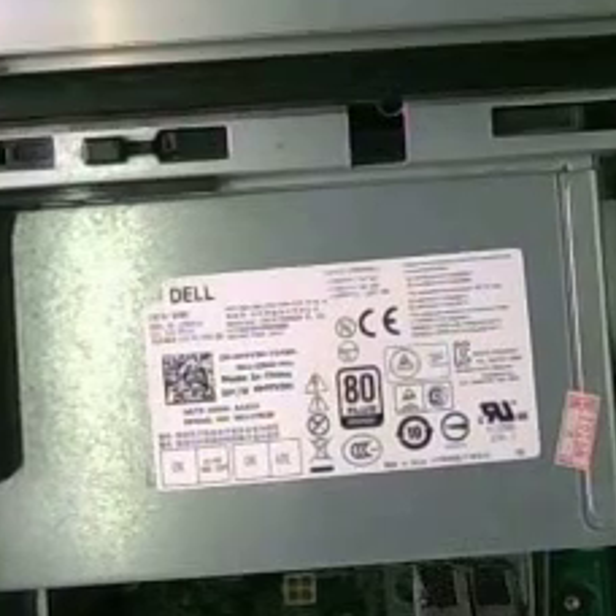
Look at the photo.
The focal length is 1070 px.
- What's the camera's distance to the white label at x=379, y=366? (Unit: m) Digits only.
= 0.215
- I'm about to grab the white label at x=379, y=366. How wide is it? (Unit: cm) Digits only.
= 4.2
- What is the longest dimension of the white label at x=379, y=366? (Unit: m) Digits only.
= 0.077
